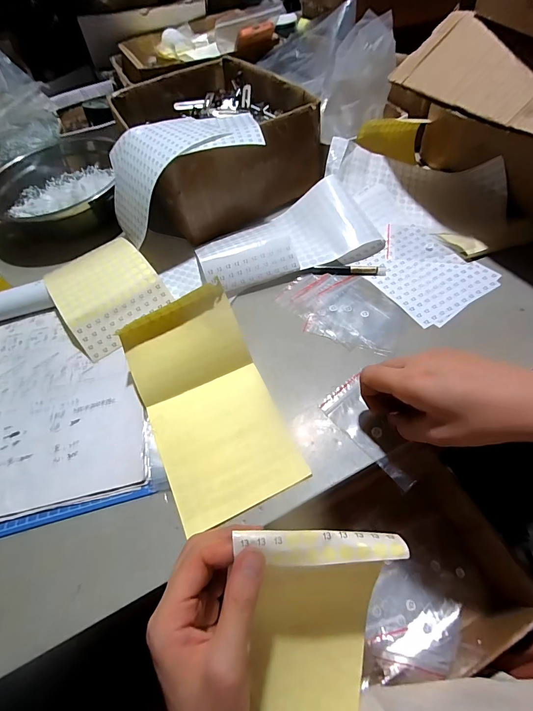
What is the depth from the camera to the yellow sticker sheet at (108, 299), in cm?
45.5
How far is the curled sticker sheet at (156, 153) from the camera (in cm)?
50.1
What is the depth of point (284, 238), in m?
0.460
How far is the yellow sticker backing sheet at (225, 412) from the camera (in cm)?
33.8
